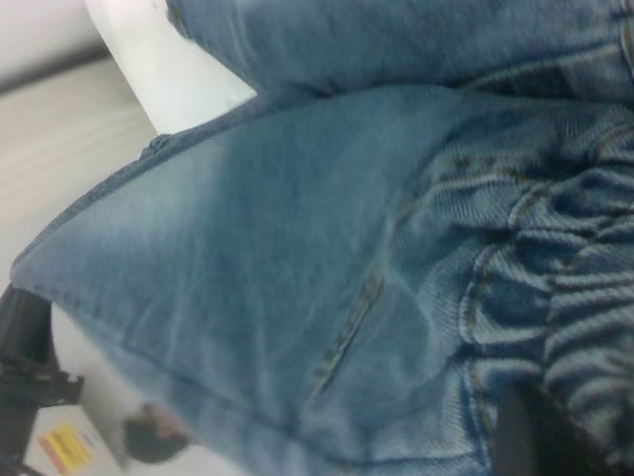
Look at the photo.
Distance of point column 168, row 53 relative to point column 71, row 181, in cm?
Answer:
~47.2 centimeters
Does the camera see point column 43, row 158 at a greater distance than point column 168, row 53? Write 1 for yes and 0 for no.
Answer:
1
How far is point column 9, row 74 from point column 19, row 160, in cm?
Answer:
~13.4 centimeters
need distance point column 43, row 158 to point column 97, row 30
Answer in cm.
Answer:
~22.2 centimeters
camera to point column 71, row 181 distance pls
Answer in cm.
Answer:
~112.1 centimeters
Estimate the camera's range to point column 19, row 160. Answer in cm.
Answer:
~106.2 centimeters
